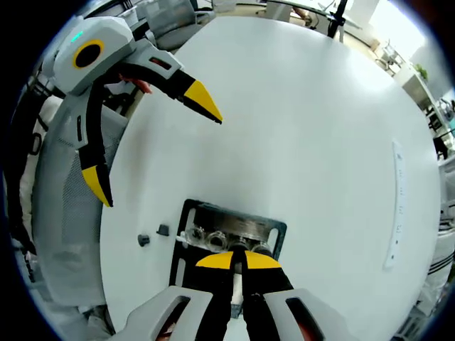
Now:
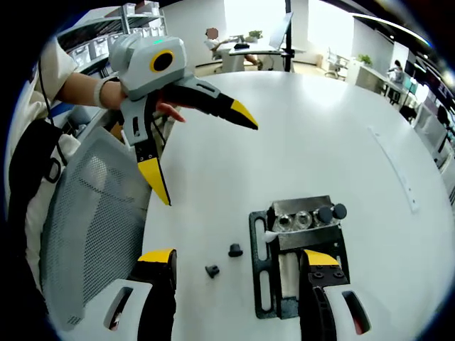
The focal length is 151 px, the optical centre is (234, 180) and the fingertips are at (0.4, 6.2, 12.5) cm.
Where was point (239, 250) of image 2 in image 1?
[165, 232]
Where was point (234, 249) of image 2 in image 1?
[160, 230]
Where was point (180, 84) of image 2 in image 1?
[129, 61]
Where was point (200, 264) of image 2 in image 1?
[137, 230]
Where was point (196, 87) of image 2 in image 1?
[148, 63]
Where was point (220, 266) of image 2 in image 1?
[150, 238]
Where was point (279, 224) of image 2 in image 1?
[190, 232]
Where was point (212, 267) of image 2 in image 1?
[143, 238]
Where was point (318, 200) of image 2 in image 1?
[251, 225]
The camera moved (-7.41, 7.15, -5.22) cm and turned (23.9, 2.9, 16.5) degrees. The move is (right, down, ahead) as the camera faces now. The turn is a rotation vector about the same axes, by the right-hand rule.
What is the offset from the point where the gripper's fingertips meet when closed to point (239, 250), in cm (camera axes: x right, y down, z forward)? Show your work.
In image 1: (165, 232)
Lens distortion: too large to triangulate
Depth by eye ≈ 17.6 cm
Right of the camera ≈ 0.6 cm
Down from the camera ≈ 8.9 cm
From the fingertips = (right, down, depth) - fingertips = (0.6, 8.9, 17.6) - (0.4, 6.2, 12.5) = (0.2, 2.7, 5.1) cm
Between the fingers? no
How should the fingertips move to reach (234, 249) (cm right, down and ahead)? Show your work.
In image 1: (160, 230)
Lens distortion: too large to triangulate
Depth by eye ≈ 17.6 cm
Right of the camera ≈ 0.0 cm
Down from the camera ≈ 8.8 cm
From the fingertips = (right, down, depth) - fingertips = (0.0, 8.8, 17.6) - (0.4, 6.2, 12.5) = (-0.4, 2.6, 5.1) cm
Between the fingers? no
